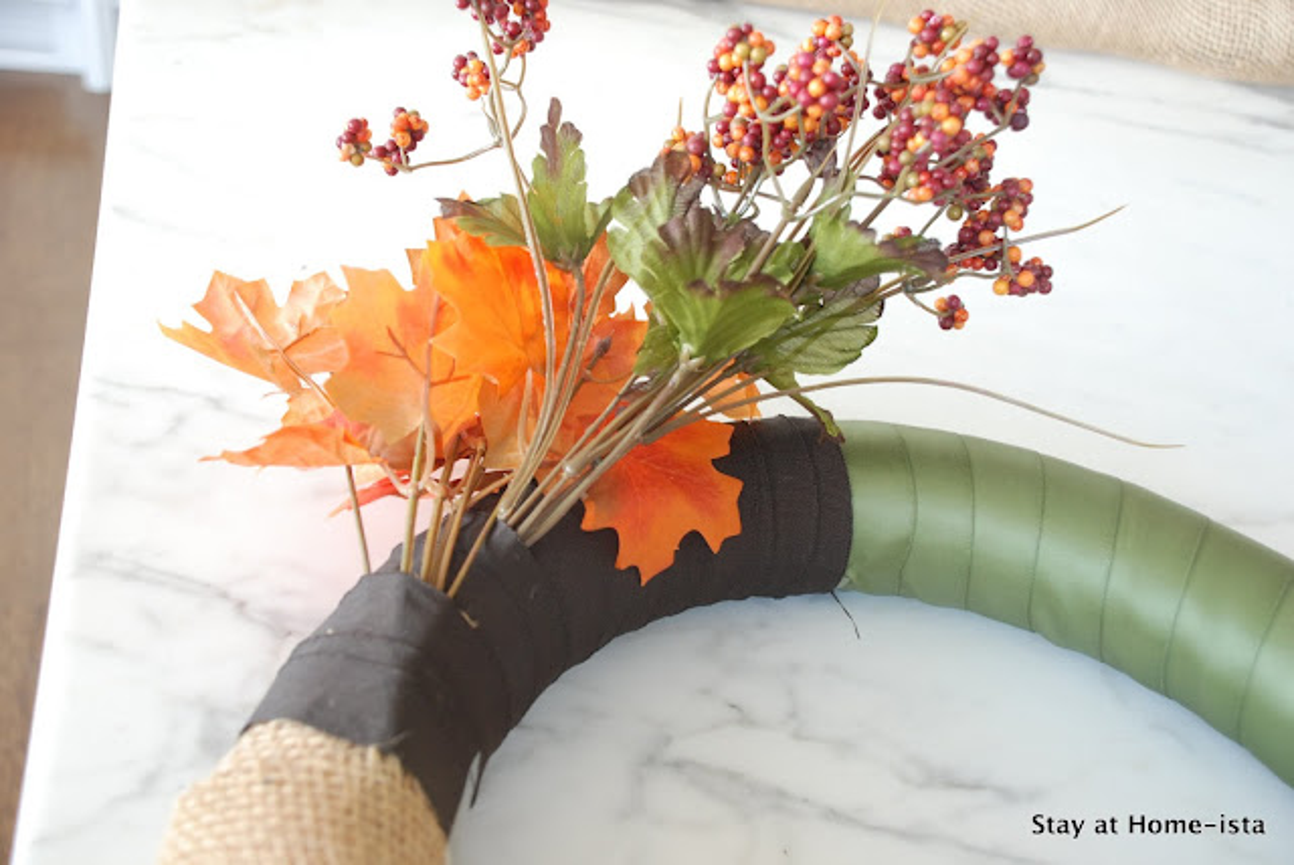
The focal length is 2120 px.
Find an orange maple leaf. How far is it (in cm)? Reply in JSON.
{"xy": [520, 334], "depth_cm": 57.9}
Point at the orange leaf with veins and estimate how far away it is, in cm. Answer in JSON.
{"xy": [322, 439], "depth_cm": 58.8}
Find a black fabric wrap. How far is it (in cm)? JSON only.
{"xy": [548, 613], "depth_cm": 58.4}
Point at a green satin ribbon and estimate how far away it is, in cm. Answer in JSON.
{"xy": [1080, 568], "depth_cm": 62.4}
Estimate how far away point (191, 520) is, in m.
0.644
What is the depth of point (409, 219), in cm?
81.1
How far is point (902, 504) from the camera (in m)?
0.634
